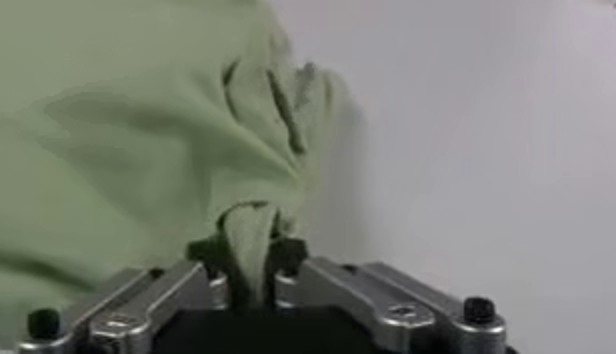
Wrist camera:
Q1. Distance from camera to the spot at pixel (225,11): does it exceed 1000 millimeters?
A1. No

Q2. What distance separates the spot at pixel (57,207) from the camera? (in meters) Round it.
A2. 0.26 meters

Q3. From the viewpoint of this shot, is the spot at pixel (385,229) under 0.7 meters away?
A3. Yes

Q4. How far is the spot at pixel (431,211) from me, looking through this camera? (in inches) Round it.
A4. 13 inches

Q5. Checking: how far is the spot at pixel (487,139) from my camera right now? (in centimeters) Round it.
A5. 39 centimeters

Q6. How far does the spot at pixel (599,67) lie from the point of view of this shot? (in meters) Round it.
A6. 0.53 meters

